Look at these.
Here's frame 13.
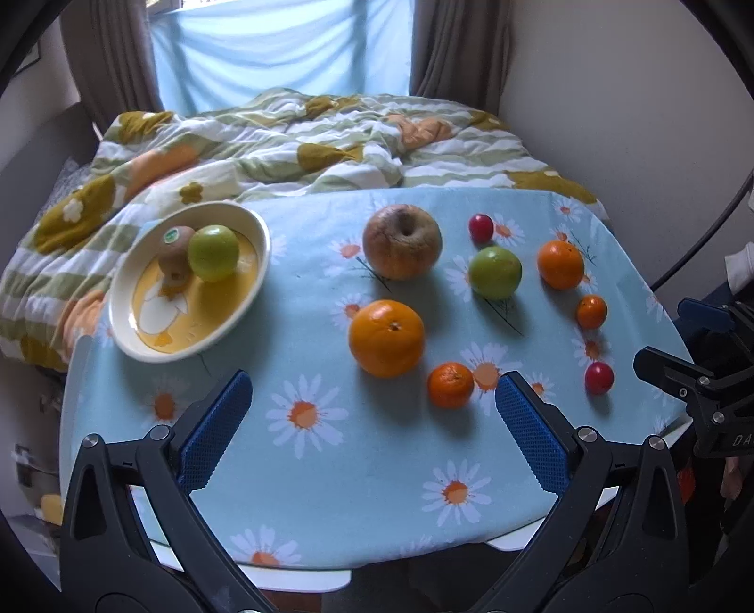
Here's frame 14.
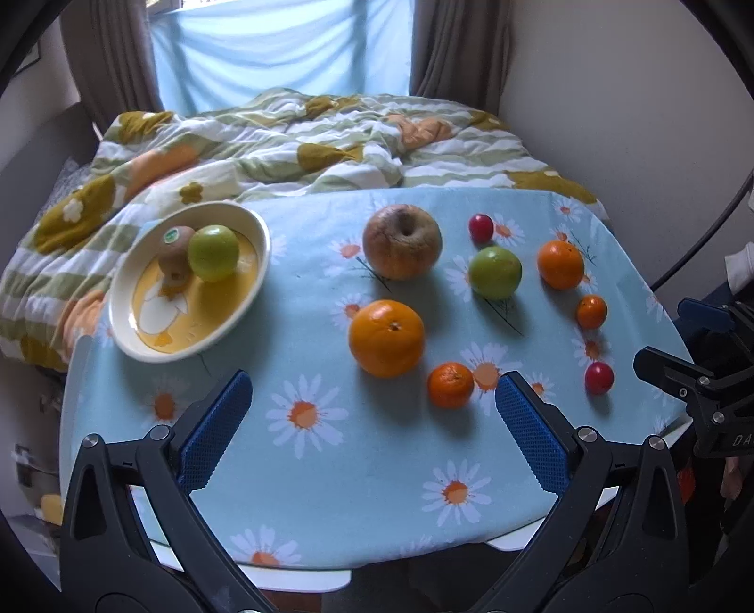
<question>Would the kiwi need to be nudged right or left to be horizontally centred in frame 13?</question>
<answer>right</answer>
